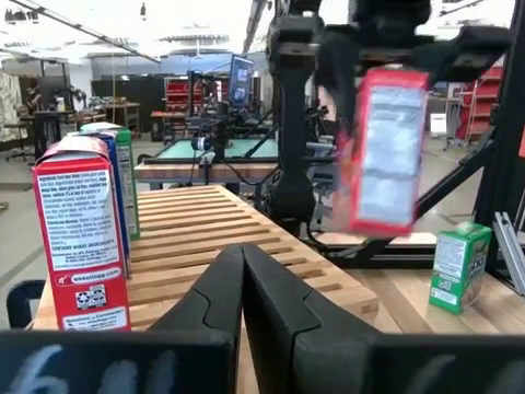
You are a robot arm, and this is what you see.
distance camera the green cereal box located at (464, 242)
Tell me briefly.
Its depth is about 490 mm.

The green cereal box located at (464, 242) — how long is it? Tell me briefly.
My estimate is 133 mm.

